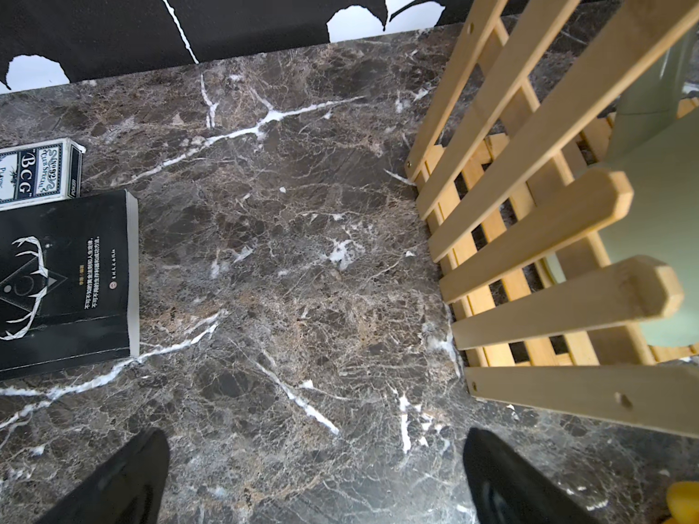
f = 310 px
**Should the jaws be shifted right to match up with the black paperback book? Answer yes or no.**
no

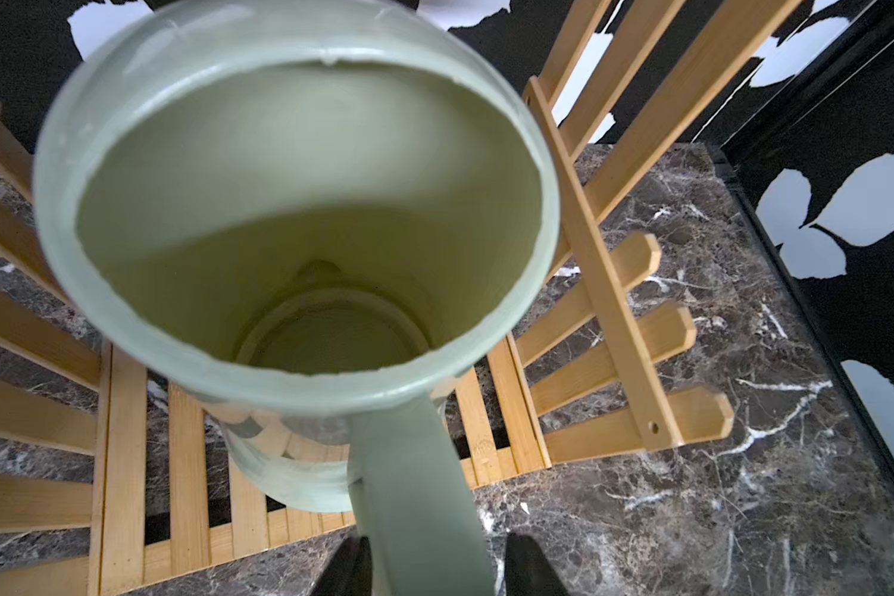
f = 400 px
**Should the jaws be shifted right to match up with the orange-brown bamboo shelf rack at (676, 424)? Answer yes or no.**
yes

